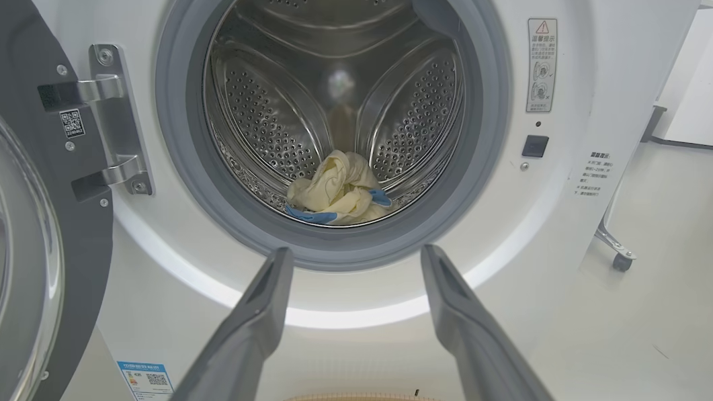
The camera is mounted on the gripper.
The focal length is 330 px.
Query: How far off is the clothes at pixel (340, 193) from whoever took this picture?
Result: ~19.7 in
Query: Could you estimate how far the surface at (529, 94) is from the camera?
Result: ~11.0 in
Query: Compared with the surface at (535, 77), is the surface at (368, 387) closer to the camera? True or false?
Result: false
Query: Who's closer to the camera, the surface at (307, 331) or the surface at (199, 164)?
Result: the surface at (199, 164)
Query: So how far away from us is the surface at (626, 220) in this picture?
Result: ~45.3 in
